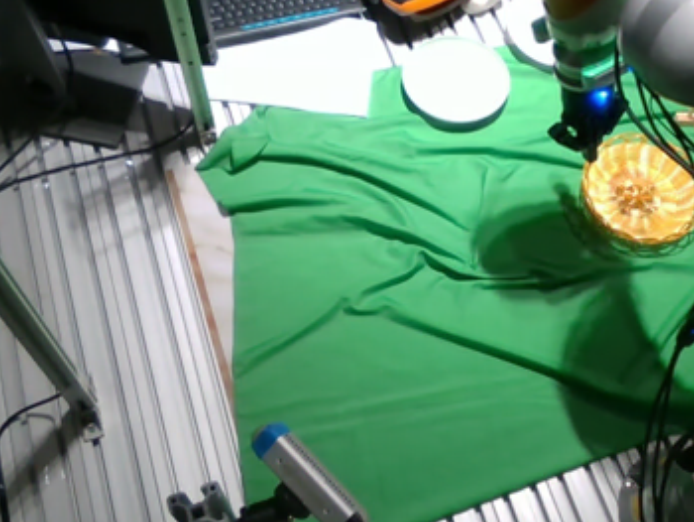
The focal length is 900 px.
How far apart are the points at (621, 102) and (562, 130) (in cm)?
10.2
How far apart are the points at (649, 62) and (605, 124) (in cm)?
36.7
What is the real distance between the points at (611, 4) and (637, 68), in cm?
15.4
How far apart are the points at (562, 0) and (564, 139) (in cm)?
24.7
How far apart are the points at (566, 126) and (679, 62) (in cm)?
37.9
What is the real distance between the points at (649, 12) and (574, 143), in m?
0.38
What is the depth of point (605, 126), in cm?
128.7
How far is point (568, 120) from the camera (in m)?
1.26
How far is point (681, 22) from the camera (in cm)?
88.4
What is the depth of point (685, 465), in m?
1.01
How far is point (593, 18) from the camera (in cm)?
108.0
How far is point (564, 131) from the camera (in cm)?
126.8
